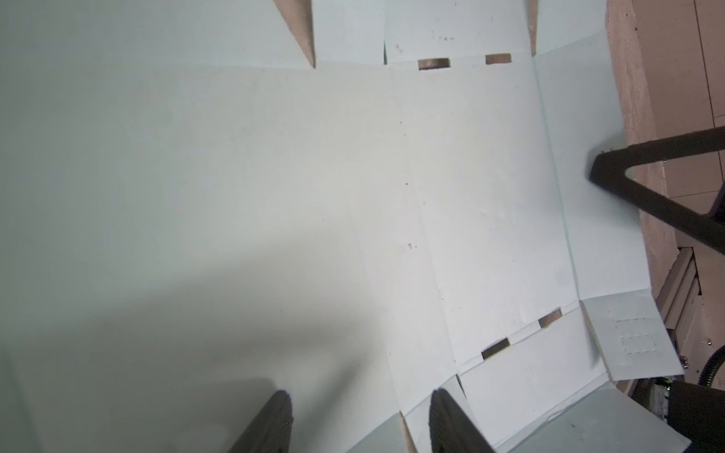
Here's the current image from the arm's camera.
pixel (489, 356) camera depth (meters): 0.15
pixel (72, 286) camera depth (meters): 0.07
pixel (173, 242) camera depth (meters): 0.08
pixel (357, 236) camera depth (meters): 0.12
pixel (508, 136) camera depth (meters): 0.17
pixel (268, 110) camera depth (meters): 0.10
